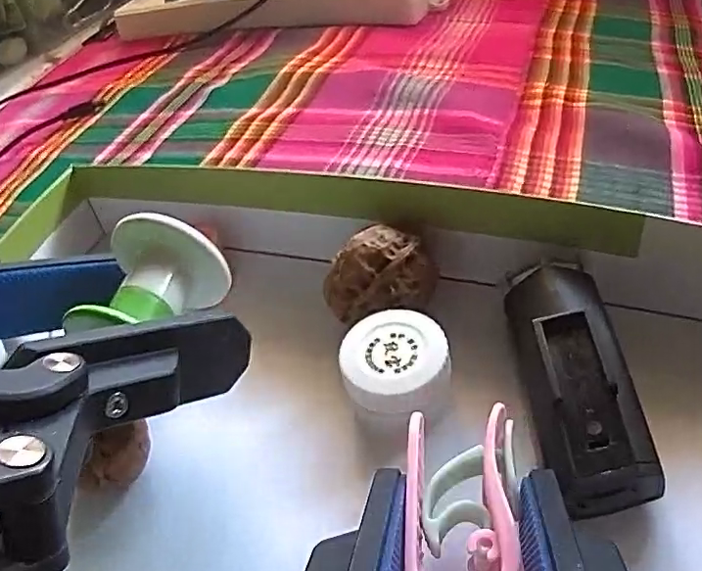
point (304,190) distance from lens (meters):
0.179
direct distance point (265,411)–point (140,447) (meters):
0.036
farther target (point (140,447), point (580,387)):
point (140,447)
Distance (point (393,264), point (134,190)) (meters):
0.110
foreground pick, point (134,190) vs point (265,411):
point (265,411)
